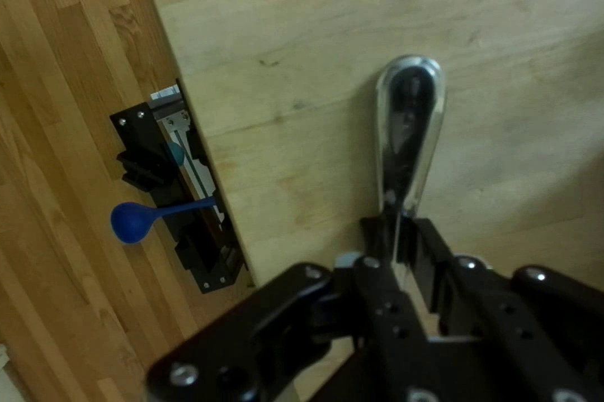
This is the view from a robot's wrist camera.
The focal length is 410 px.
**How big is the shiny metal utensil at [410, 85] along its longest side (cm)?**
5.9

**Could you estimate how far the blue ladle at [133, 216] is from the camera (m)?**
0.806

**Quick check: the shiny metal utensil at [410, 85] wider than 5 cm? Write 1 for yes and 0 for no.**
0

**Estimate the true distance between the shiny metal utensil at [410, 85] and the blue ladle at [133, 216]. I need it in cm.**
77.6

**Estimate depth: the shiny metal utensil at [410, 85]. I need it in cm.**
14.1

